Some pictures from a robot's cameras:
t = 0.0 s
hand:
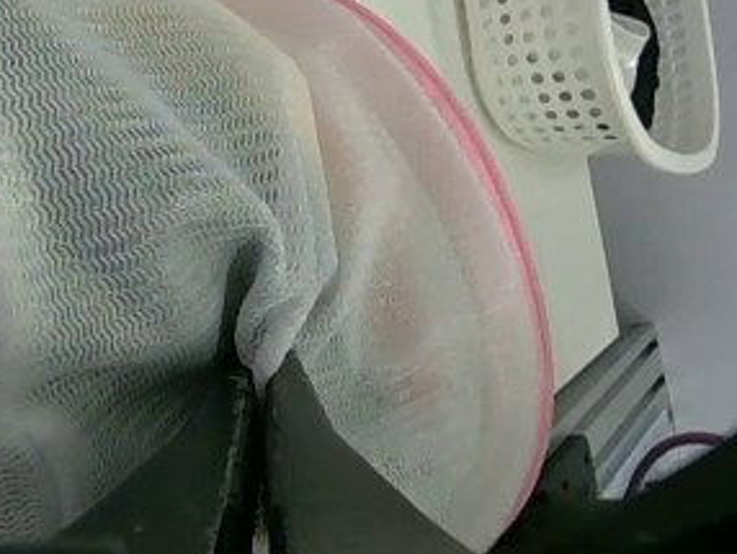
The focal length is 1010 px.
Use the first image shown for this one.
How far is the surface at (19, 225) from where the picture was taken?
129 mm.
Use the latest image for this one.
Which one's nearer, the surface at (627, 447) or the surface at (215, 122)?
The surface at (215, 122).
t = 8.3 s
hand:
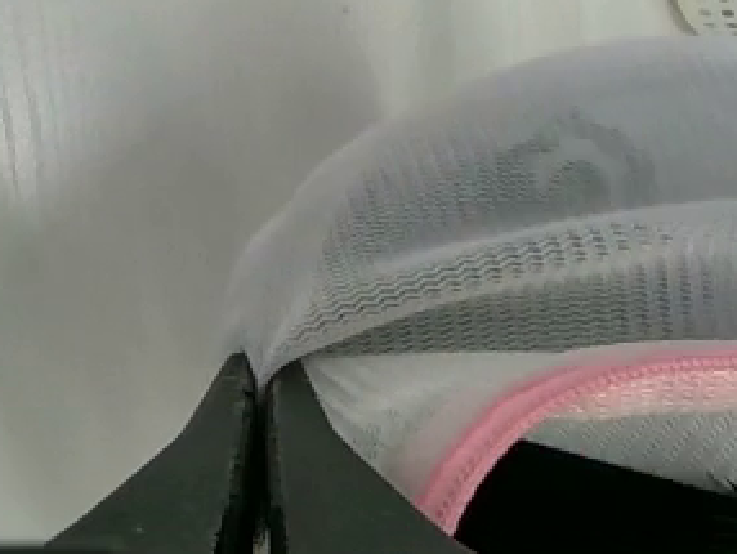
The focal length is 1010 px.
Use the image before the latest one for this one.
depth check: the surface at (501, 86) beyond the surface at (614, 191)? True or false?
False.
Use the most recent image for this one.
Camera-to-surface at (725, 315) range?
139 mm.
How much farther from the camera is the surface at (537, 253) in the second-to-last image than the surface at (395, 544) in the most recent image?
553 mm.
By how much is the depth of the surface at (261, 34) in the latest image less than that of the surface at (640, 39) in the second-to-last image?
293 mm.
